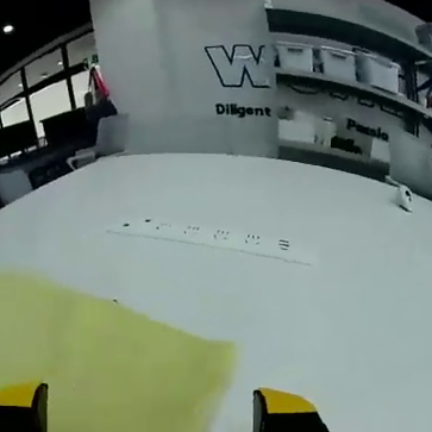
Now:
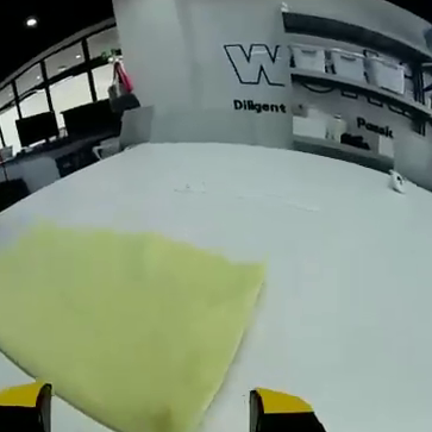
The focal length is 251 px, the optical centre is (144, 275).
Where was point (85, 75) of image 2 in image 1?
[64, 82]
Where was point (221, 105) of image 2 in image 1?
[202, 110]
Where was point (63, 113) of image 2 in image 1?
[43, 122]
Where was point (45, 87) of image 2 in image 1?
[26, 96]
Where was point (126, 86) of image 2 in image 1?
[102, 92]
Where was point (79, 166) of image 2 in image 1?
[49, 179]
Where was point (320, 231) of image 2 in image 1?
[308, 306]
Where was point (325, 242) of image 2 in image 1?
[313, 331]
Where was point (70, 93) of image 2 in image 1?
[50, 101]
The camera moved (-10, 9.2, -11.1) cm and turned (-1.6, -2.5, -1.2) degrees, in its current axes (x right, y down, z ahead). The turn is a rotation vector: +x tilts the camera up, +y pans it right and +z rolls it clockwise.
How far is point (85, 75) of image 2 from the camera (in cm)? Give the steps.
Same point in image 1: (64, 82)
Lens distortion: too large to triangulate
Estimated depth: about 280.8 cm
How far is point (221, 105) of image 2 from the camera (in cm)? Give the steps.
Same point in image 1: (202, 110)
Lens distortion: too large to triangulate
Estimated depth: about 202.6 cm
